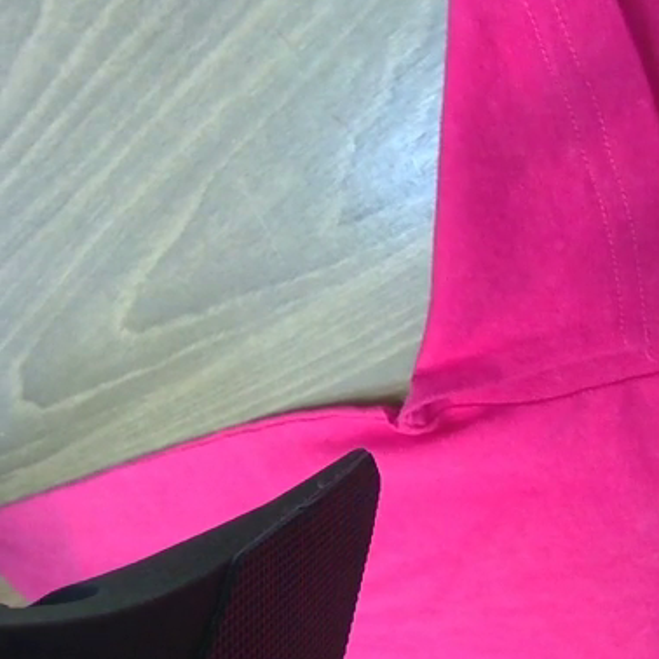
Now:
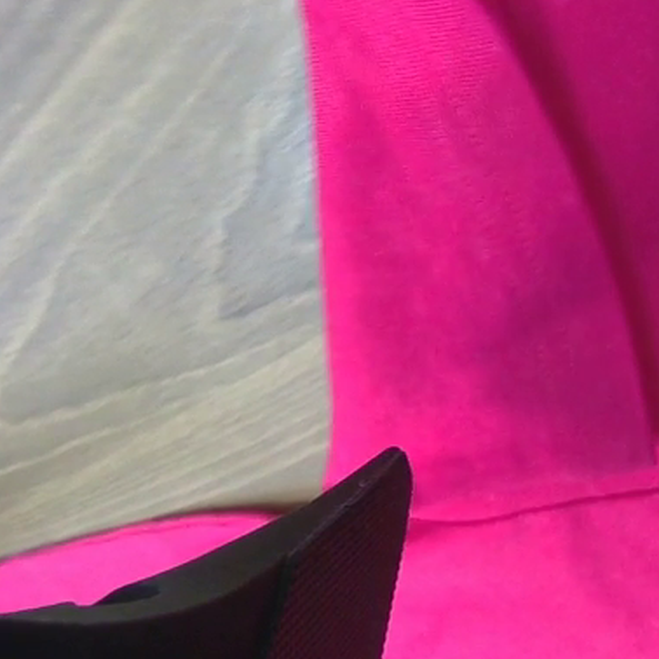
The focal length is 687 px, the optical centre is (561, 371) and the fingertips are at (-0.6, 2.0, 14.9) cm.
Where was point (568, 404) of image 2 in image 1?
[631, 285]
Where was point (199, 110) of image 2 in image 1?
[350, 42]
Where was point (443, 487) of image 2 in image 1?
[519, 364]
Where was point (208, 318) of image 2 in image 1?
[329, 223]
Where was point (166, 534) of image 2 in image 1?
[261, 433]
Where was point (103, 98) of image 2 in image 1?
[275, 32]
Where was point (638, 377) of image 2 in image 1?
out of view
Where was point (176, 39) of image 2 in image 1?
out of view
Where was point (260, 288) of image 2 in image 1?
[379, 194]
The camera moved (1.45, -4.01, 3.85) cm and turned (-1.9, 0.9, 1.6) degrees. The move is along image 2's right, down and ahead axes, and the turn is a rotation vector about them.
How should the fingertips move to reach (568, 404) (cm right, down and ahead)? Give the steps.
Same point in image 1: (631, 285)
Lens distortion: small
Corrected for the turn = (631, 285) rotated by (1.9, -0.9, -1.6) degrees = (618, 260)
Parallax in y = 260 − 404 = -144 px
Pixels from centre = 260 − 371 = -111 px
Depth = (focal length × move down − pixels from centre × move ahead) / parallax = (687 × (-4.01) − (-111) × 3.85) / (-144) = (-2754.87 − (-427.35)) / (-144) = -2327.52 / (-144) = 16.2 cm
Right of the camera = (x − centre x) × depth / focal length = (568 − 561) × 16.2 / 687 = 0.2 cm
Down from the camera = (y − centre y) × depth / focal length = (404 − 371) × 16.2 / 687 = 0.8 cm
Offset = (right, down, depth) − fingertips = (0.2, 0.8, 16.2) − (-0.6, 2.0, 14.9) = (0.8, -1.2, 1.3) cm
Between the fingers? no
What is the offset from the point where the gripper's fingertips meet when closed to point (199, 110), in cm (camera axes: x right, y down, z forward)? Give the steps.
Same point in image 1: (350, 42)
Lens distortion: small
Corrected for the turn = (350, 42) rotated by (1.9, -0.9, -1.6) degrees = (325, 18)
Parallax in x = 325 − 199 = 126 px
Pixels from centre = 325 − 561 = -236 px
Depth = (focal length × move right − pixels from centre × move ahead) / parallax = (687 × 1.45 − (-236) × 3.85) / 126 = (996.15 − (-908.6)) / 126 = 1904.75 / 126 = 15.1 cm
Right of the camera ≈ -8.1 cm
Down from the camera ≈ -5.8 cm
Offset = (right, down, depth) − fingertips = (-8.1, -5.8, 15.1) − (-0.6, 2.0, 14.9) = (-7.5, -7.8, 0.2) cm
Between the fingers? no
